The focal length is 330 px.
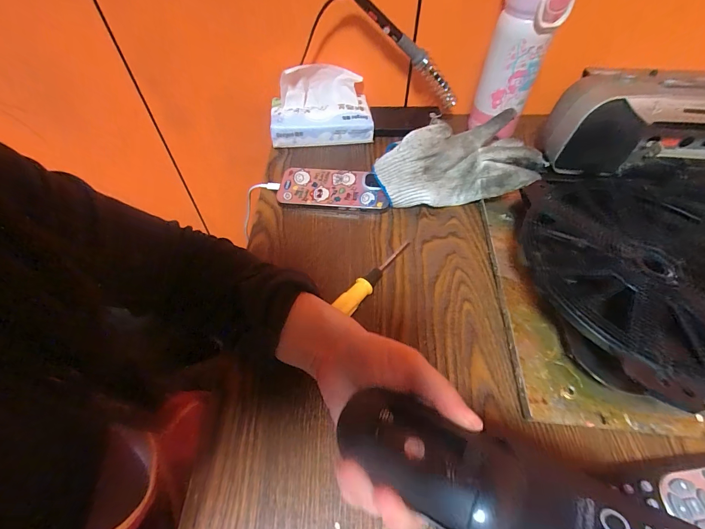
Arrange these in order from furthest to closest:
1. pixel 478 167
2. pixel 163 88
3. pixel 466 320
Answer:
pixel 163 88 → pixel 478 167 → pixel 466 320

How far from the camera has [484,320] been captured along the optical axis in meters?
0.330

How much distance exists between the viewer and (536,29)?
364mm

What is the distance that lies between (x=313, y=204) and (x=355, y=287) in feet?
0.480

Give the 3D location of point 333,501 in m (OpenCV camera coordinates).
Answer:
(-0.014, 0.175, 0.246)

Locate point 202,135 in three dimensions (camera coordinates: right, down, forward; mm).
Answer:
(-309, -267, 687)

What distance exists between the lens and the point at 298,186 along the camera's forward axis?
17.42 inches

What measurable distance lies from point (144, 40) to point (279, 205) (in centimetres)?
38.1

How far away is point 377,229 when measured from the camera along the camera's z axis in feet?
1.341

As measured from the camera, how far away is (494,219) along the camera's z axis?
411 mm

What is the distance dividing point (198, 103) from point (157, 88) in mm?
69

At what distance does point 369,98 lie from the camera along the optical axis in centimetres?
69.3

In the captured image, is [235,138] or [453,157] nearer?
[453,157]

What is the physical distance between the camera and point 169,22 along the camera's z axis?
500mm

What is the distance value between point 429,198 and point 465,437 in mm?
294

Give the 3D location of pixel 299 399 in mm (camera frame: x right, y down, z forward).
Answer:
(-46, 117, 289)

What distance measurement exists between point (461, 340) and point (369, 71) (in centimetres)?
51.5

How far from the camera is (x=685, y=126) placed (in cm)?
37.1

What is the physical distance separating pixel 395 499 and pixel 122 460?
0.215 metres

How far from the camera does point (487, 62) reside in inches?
17.12

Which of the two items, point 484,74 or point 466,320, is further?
point 484,74

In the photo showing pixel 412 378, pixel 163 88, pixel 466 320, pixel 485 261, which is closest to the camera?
pixel 412 378
